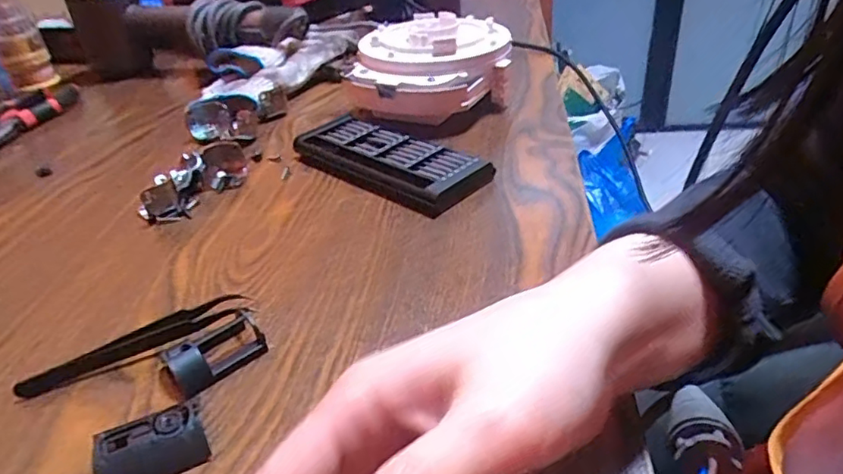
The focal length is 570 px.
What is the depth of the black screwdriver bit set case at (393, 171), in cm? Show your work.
Edges: (299, 135), (473, 193)
Physical span ≈ 14.2 cm
Span in pixels = √((473 - 299)² + (193 - 135)²) = 183 px
Distance from the camera = focal length · physical span / span in pixels = 570 · 14.2 / 183 = 44.2 cm
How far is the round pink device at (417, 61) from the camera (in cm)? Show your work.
Edges: (344, 76), (505, 76)
Physical span ≈ 14.8 cm
Span in pixels = 505 - 344 = 161 px
Distance from the camera = focal length · physical span / span in pixels = 570 · 14.8 / 161 = 52.4 cm
